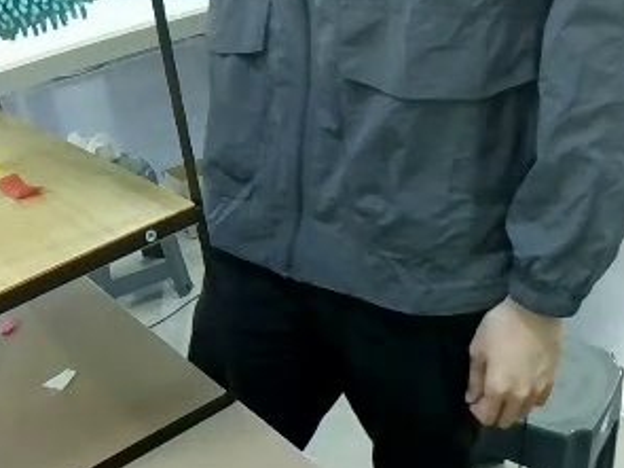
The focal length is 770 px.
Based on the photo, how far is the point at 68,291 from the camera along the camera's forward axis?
71.7 cm

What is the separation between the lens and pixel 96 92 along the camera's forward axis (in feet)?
14.952

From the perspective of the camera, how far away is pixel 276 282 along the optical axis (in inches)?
31.30

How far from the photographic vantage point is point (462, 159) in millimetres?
580

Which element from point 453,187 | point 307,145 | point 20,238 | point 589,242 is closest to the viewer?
point 20,238

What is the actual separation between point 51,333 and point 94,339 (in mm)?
47

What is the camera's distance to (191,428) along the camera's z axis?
53.1 centimetres

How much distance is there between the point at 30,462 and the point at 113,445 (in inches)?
2.48

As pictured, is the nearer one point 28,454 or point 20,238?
point 20,238

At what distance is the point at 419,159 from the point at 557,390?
726mm

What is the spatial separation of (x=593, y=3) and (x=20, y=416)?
517 millimetres

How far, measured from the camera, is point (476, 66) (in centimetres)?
54.2

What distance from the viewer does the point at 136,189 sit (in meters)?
0.504

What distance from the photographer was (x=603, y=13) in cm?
46.9

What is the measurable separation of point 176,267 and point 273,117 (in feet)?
5.911

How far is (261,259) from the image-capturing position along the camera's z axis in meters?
0.745

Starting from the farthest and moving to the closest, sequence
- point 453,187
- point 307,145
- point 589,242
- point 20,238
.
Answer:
1. point 307,145
2. point 453,187
3. point 589,242
4. point 20,238

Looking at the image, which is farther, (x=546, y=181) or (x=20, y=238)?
(x=546, y=181)

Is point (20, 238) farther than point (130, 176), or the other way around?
point (130, 176)

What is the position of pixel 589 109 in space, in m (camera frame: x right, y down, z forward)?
(0.187, -0.087, 0.488)

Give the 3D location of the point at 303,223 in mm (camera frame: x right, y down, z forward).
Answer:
(-7, -10, 692)

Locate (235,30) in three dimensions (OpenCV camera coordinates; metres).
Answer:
(-0.064, -0.180, 0.656)

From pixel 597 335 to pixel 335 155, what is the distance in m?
1.455
